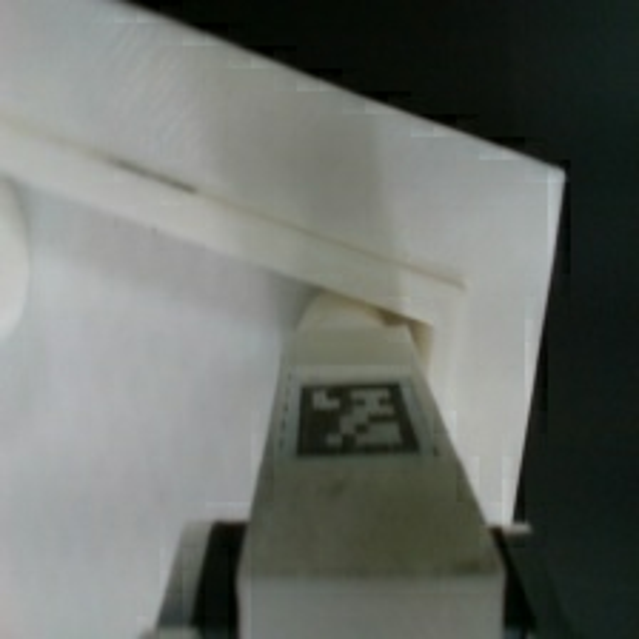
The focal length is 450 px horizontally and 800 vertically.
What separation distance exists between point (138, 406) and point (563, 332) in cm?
13.6

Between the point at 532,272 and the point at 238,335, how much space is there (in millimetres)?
85

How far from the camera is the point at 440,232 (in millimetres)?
112

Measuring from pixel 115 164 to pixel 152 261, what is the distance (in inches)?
1.20

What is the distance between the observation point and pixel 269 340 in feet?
0.466

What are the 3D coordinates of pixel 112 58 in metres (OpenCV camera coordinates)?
(-0.051, -0.034, 0.108)

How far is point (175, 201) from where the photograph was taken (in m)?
0.112

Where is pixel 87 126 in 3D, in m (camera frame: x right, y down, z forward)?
(-0.058, -0.026, 0.110)

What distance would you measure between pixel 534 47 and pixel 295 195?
0.255ft

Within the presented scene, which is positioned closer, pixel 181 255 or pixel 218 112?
pixel 218 112

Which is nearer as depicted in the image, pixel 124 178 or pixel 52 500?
pixel 124 178

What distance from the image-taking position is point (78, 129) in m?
0.110

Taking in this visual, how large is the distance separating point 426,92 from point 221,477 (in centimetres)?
9.4

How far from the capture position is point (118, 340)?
142 millimetres

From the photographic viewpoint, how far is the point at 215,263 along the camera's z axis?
0.139m

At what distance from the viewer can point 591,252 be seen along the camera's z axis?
0.459ft

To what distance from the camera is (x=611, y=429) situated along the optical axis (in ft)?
0.480

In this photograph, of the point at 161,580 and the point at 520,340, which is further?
the point at 161,580

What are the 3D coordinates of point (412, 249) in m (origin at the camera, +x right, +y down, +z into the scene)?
(0.022, -0.009, 0.113)

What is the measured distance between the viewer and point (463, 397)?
0.116 metres
